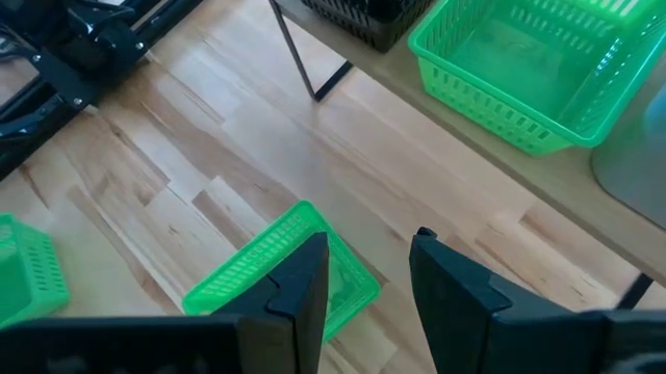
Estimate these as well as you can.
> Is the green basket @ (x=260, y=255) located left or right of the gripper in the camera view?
left
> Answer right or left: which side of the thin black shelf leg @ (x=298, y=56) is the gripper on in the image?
right
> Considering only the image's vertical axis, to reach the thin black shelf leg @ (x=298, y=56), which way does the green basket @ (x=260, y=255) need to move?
up
